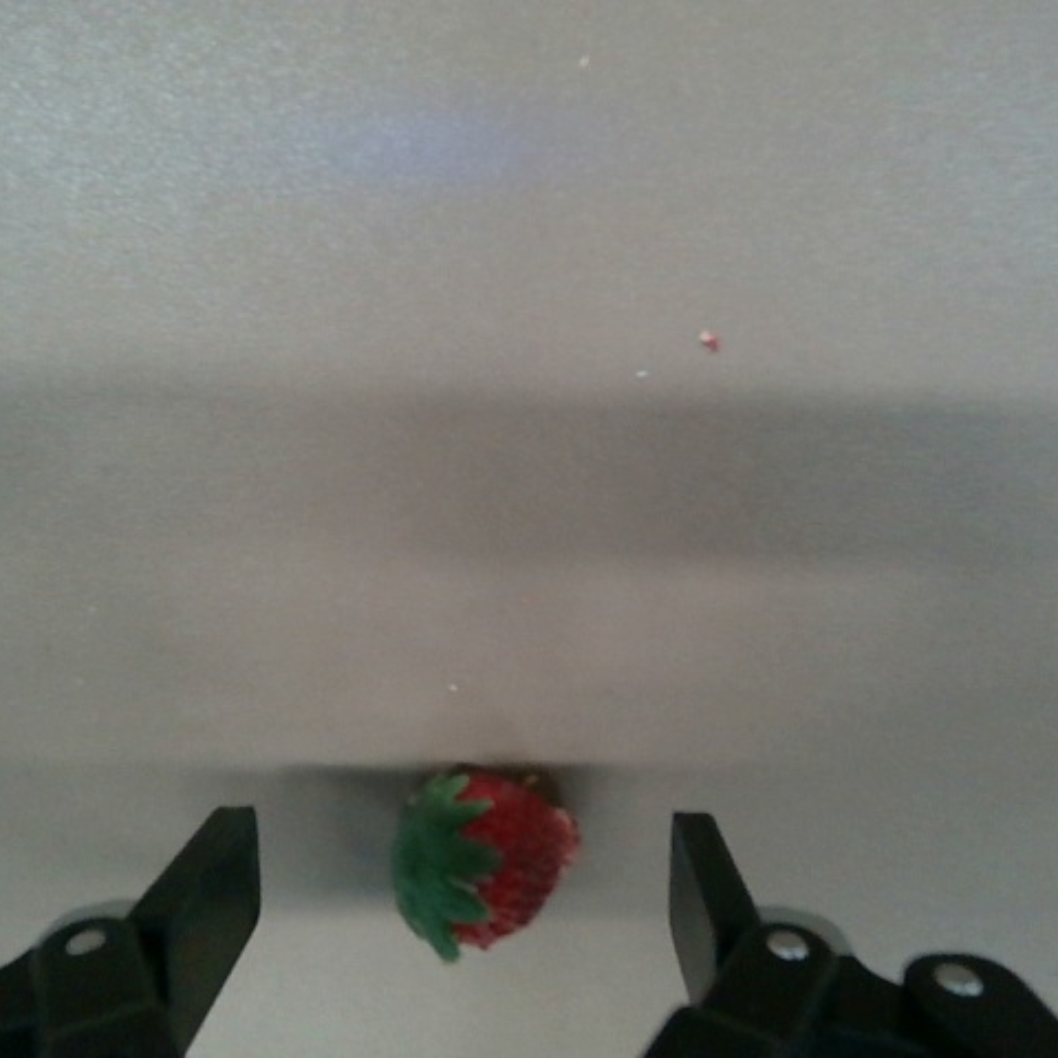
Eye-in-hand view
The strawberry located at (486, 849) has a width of 3 cm.
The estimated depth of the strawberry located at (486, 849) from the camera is 15 cm.
